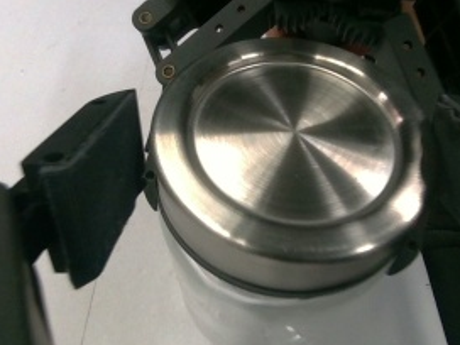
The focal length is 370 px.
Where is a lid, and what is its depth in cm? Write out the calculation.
Pixel: (288, 142)
Edges: (157, 171), (420, 158)
Apparent size = √((420 − 157)² + (171 − 158)²) = 263 px
Actual size ≈ 6.2 cm
Distance from the camera = focal length × actual size / apparent size = 370 × 6.2 / 263 = 8.7 cm
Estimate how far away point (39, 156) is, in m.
0.069
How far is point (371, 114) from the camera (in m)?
0.095
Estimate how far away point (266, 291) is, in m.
0.087
